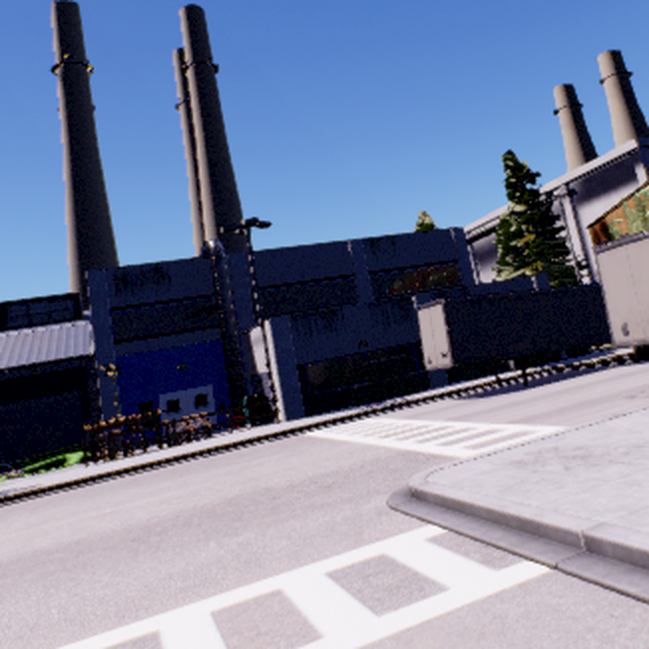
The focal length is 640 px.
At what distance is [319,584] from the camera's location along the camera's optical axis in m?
8.21

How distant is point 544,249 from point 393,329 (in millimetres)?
12410

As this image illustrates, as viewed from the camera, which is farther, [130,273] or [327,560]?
[130,273]

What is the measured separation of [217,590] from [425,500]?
3.50 meters

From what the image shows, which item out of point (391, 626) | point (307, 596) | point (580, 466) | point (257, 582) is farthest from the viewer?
point (580, 466)

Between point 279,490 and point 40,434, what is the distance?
107 ft

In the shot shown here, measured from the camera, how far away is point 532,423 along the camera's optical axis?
16.8 metres

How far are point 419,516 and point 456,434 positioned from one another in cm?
796

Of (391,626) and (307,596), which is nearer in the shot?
(391,626)

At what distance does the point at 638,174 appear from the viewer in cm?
5159

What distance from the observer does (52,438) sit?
43.4 meters

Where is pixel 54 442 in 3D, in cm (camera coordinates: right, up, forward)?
(-1668, -703, 4343)

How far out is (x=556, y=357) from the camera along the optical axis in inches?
1395

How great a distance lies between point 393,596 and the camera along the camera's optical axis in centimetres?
726

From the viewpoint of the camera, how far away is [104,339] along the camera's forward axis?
37362mm

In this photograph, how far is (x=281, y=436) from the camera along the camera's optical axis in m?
26.8

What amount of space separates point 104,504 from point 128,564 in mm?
8097

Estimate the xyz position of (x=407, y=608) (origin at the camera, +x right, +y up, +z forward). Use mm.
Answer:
(876, -2790, 6852)

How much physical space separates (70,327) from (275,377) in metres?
18.1

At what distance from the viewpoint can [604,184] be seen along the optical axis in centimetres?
5617

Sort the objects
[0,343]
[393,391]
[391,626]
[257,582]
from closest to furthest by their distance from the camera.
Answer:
1. [391,626]
2. [257,582]
3. [393,391]
4. [0,343]

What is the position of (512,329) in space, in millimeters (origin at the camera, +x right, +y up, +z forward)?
(8256, -115, 27332)

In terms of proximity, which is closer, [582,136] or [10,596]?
[10,596]
